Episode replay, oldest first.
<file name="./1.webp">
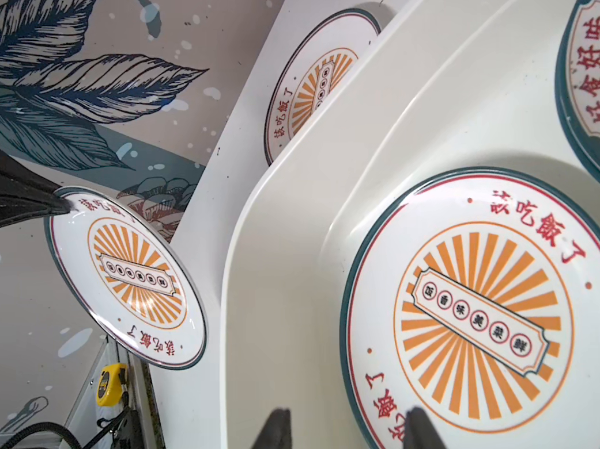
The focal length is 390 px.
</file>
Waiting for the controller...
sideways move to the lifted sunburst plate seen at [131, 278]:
Left by 7.5 inches
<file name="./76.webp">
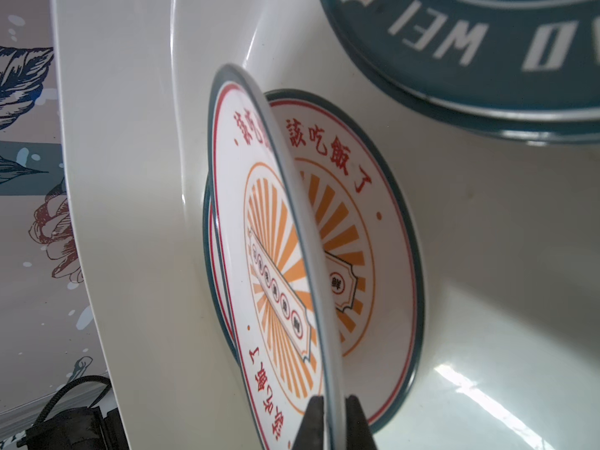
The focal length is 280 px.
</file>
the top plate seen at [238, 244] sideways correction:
Left by 2.4 inches
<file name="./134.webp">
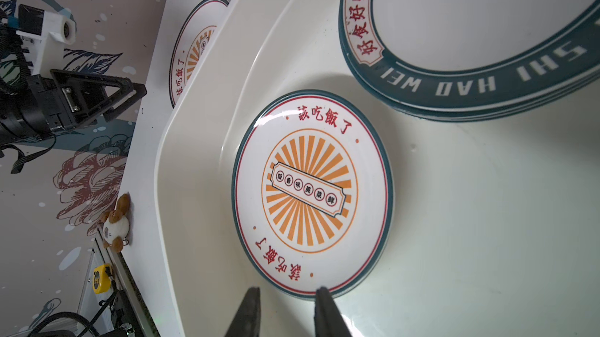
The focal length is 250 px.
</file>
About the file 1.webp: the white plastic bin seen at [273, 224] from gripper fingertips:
8.4 inches
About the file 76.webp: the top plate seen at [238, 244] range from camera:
7.3 inches
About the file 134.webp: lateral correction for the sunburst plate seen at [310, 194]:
Right by 1.0 inches
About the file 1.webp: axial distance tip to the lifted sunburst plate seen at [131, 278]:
8.9 inches
